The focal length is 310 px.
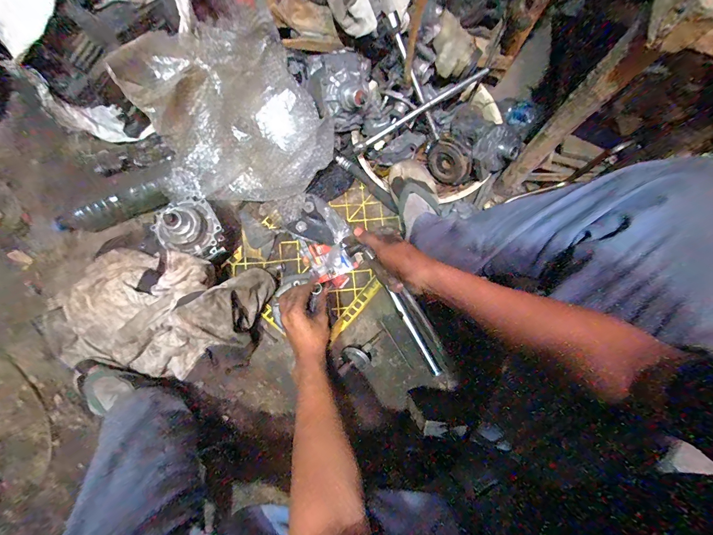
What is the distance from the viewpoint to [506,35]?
0.712m

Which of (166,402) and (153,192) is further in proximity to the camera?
(153,192)

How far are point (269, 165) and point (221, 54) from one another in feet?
1.012

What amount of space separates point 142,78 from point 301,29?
1.335ft

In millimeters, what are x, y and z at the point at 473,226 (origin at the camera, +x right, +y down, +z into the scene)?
(206, -73, 548)

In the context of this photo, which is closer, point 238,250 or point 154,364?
point 154,364

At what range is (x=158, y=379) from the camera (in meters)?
0.644

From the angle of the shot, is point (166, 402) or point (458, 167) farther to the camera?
point (458, 167)

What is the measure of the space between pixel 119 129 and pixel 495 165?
90.0 cm

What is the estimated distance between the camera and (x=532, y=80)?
2.412ft

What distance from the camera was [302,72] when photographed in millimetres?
755

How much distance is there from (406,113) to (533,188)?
358mm

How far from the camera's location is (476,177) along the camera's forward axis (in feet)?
2.330

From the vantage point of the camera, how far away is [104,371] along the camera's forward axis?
0.647 meters

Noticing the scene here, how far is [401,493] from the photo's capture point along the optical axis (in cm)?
38.5

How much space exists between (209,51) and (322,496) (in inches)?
34.32

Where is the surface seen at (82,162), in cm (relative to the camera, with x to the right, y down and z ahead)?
(-67.0, -25.7, 76.1)

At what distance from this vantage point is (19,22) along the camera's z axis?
556 mm

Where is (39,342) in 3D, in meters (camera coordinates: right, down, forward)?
(-0.699, 0.165, 0.687)

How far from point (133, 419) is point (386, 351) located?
1.614 feet

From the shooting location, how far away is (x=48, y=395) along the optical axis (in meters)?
0.680
